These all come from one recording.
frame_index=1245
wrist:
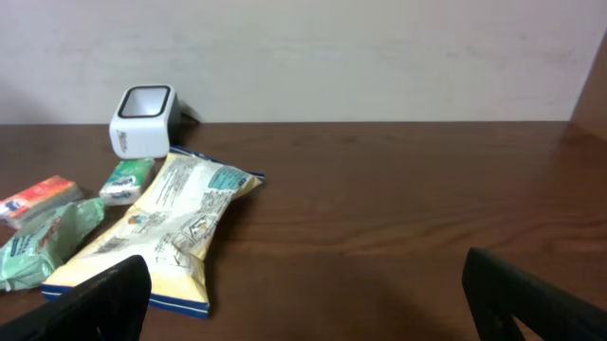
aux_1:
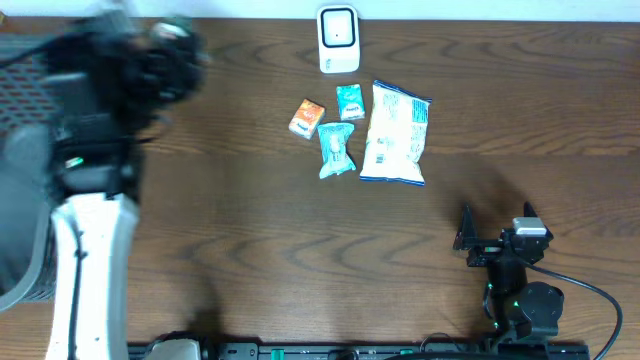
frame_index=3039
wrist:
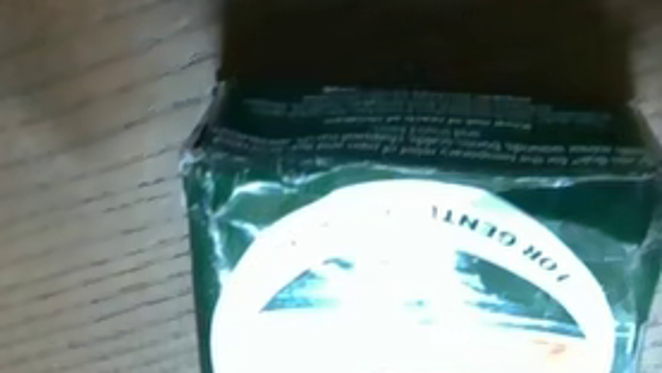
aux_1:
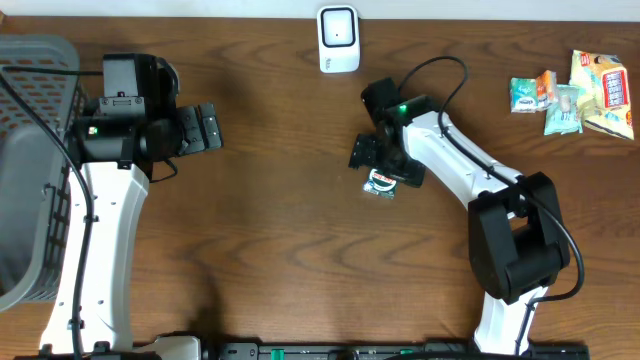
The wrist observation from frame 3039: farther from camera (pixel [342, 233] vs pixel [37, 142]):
pixel [37, 142]
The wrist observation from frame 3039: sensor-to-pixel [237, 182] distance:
3.8 inches
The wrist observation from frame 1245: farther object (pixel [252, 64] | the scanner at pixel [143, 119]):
pixel [252, 64]
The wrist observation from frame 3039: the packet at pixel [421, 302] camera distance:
4.2 inches
